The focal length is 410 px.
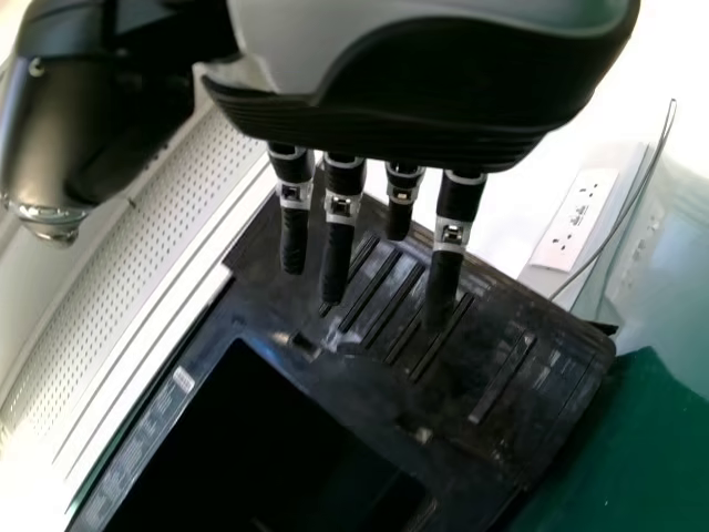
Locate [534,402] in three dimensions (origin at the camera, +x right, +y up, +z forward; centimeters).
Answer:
(9.1, -9.0, 20.2)

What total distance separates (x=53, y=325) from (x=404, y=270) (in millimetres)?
1087

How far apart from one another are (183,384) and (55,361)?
90.2cm

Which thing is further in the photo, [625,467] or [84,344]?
[84,344]

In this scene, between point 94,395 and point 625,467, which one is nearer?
point 625,467

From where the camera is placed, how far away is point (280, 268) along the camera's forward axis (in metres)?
0.26

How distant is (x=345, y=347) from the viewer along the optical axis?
0.787 feet

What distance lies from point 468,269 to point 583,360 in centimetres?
8.6

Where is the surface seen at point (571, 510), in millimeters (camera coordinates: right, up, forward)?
(96, -130, 152)

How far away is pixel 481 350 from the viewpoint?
0.715 feet

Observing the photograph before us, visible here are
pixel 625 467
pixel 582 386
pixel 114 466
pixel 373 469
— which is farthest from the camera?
pixel 373 469

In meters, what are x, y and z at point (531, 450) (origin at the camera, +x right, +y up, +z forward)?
(0.089, -0.117, 0.194)

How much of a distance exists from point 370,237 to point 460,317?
0.07m

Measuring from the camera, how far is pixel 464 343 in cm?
22.2

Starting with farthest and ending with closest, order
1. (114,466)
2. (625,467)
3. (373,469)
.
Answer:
1. (373,469)
2. (114,466)
3. (625,467)

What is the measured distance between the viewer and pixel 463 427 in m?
0.21

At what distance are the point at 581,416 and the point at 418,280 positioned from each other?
0.12 m

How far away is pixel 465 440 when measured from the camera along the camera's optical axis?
206mm

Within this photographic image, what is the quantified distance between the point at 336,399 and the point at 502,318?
0.401 ft

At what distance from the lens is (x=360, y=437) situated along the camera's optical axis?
24.7 centimetres

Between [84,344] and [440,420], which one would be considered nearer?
[440,420]

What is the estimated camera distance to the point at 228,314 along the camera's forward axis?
0.950ft

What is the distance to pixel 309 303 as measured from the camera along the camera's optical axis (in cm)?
25.4
